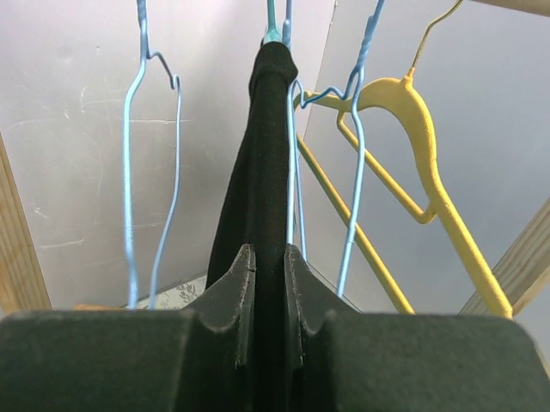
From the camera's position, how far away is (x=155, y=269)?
2.135 feet

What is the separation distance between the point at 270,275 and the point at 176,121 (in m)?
0.455

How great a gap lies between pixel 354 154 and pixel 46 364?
648 millimetres

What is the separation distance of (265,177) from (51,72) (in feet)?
1.254

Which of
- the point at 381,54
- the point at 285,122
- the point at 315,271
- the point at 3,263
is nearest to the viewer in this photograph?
the point at 285,122

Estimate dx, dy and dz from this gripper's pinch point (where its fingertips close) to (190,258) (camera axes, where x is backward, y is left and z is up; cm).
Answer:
(-56.5, 17.8, -8.5)

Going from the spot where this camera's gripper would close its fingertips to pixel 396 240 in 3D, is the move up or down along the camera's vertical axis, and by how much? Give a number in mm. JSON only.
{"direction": "down", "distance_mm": 37}

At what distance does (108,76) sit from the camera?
1.415 ft

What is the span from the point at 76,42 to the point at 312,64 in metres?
0.396

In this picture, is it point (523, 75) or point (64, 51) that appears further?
point (523, 75)

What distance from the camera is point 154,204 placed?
582 millimetres

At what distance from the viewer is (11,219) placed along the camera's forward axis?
0.982 ft

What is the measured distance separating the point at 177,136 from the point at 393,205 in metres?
0.388

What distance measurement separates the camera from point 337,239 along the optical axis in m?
0.729

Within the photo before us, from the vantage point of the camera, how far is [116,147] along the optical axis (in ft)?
1.604

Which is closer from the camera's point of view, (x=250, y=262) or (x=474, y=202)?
(x=250, y=262)

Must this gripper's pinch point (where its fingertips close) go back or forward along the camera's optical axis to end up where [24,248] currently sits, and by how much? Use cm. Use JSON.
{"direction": "forward", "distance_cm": 17.5}

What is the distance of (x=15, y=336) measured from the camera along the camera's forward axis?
0.107 feet

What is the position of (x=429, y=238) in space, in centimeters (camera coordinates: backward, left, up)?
(-56.5, -25.9, -4.8)

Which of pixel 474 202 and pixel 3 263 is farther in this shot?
pixel 474 202

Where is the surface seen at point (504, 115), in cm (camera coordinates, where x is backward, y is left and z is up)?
(-44.6, -30.5, 12.6)

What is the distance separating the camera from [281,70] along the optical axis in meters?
0.183

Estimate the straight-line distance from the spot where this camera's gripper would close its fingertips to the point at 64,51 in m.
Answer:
0.397

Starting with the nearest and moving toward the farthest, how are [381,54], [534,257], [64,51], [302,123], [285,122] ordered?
[285,122], [534,257], [64,51], [381,54], [302,123]

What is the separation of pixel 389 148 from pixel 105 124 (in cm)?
44.9

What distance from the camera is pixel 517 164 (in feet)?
1.461

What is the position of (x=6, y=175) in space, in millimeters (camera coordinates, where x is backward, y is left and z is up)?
(-286, 230, 29)
